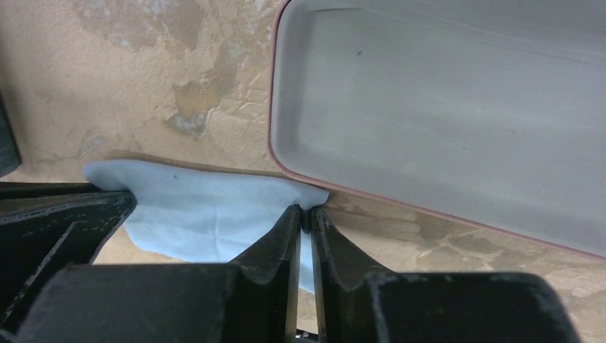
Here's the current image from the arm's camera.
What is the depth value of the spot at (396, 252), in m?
0.151 m from the camera.

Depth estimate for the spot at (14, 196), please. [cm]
It's 13.0 cm away.

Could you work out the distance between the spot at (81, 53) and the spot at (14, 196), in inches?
Roughly 2.7 in in a straight line.

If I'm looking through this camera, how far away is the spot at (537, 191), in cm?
That's 11.5 cm.

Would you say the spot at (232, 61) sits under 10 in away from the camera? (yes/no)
Yes

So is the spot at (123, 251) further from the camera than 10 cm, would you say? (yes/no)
Yes

